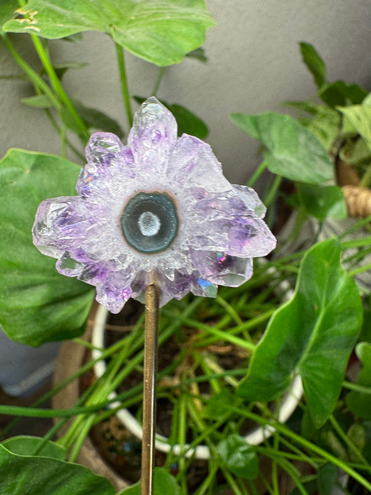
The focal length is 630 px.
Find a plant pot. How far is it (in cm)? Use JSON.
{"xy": [164, 441], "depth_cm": 49.9}
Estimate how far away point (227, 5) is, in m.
0.53
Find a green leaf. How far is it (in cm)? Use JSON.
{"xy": [310, 335], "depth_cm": 40.6}
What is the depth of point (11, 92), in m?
0.48
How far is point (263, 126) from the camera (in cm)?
47.5
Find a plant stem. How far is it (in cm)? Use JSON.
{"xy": [59, 84], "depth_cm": 42.1}
